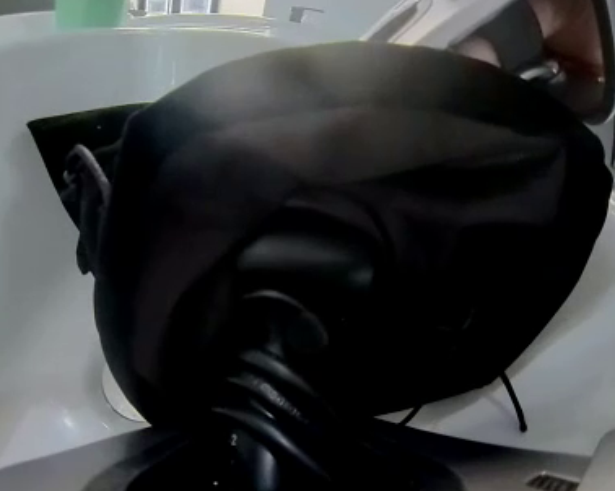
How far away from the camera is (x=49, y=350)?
3.02 inches

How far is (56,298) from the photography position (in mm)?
96

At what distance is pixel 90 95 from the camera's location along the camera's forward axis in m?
0.112

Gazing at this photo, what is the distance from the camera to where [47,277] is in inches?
3.74

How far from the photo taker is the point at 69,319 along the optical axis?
0.310 feet

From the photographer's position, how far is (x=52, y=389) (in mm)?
65

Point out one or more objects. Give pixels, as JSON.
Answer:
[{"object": "bag", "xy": [353, 202]}]

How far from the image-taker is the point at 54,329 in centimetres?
8.5
